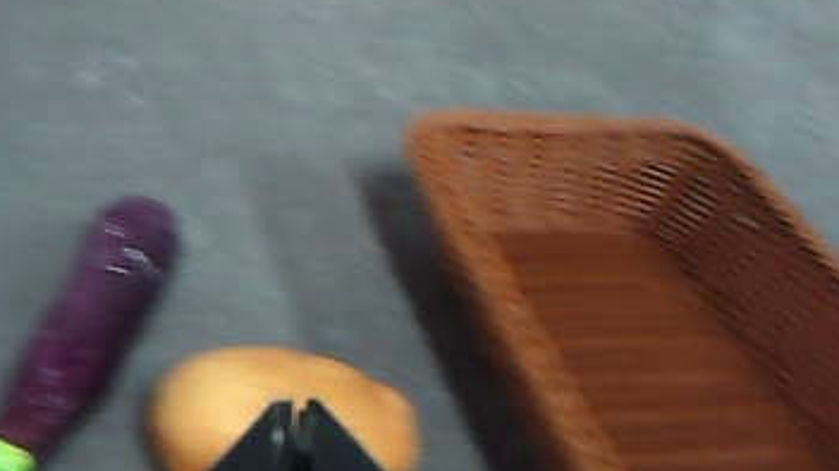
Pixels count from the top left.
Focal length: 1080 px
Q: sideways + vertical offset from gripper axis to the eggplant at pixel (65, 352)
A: left by 8.2 centimetres, down by 10.9 centimetres
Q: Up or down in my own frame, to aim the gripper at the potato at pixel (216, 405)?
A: down
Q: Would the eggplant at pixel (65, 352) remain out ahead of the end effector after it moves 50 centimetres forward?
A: no
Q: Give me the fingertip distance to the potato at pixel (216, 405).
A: around 23.5 centimetres
